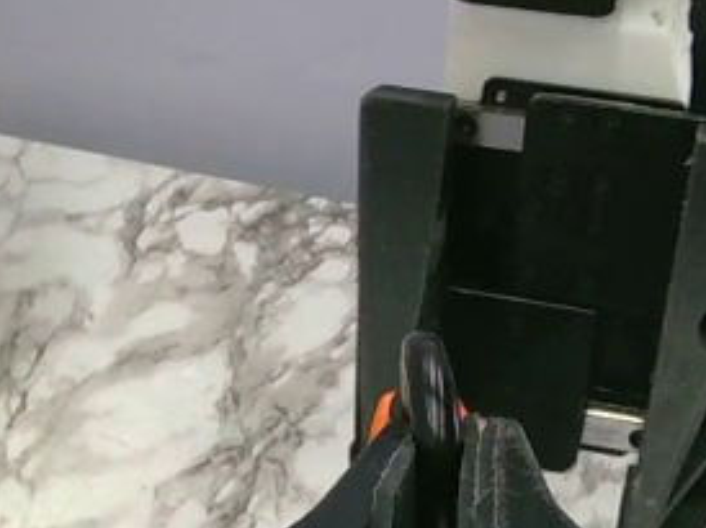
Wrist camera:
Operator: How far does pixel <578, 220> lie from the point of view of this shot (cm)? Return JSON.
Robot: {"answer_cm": 22.8}
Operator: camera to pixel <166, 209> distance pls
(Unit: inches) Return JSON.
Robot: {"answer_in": 31.0}
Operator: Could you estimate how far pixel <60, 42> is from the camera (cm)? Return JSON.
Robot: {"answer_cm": 84.9}
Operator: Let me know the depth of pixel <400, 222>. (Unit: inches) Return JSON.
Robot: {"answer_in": 8.9}
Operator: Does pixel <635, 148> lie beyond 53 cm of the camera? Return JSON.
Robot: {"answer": false}
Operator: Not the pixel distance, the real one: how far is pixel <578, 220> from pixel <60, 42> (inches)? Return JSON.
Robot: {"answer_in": 27.6}
